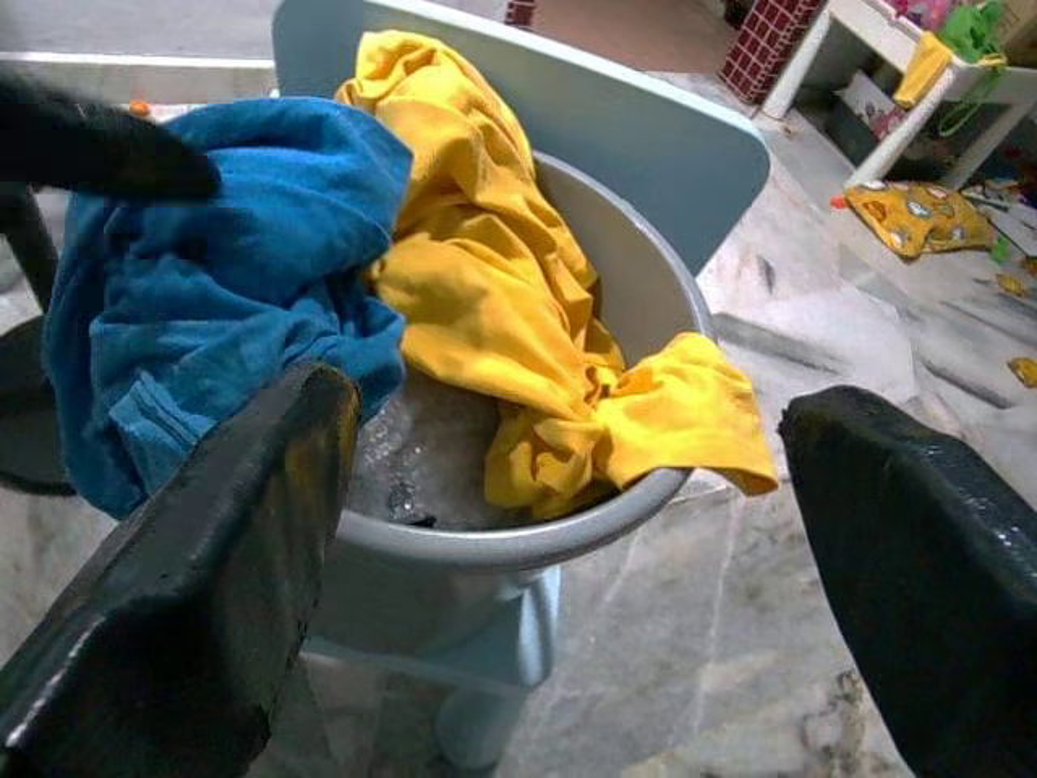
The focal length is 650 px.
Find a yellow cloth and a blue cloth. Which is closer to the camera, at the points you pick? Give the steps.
Yellow cloth: at (488, 276), depth ~ 37.7 cm
Blue cloth: at (185, 307), depth ~ 26.8 cm
Depths: 26.8 < 37.7
Closer: blue cloth
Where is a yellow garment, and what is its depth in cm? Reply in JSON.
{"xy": [930, 57], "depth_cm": 160.6}
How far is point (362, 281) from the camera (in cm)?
32.6
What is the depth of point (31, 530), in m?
0.818
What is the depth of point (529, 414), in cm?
36.9
